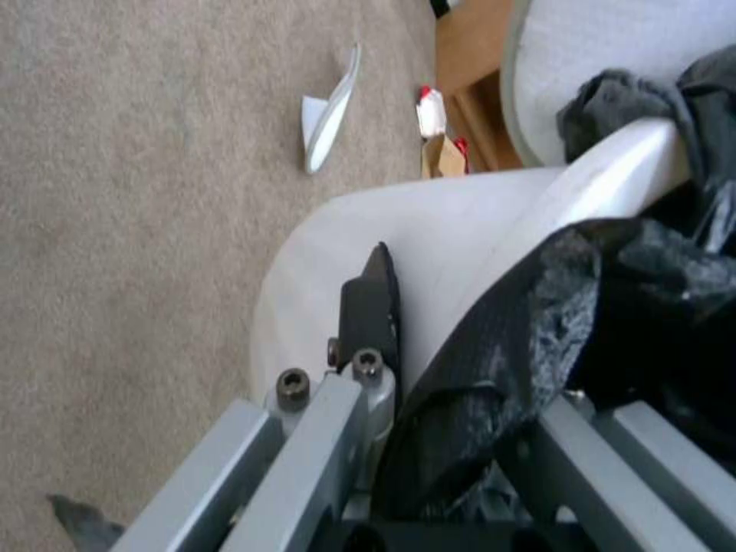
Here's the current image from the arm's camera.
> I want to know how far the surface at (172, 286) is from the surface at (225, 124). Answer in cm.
Best guess: 19.7 cm.
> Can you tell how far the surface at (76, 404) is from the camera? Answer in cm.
The surface at (76, 404) sits about 34.3 cm away.
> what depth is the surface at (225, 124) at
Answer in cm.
Roughly 53.1 cm from the viewpoint.
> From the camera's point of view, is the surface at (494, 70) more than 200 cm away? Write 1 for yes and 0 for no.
0
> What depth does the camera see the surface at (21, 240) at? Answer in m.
It's 0.328 m away.
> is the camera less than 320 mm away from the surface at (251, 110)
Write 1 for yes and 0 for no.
0
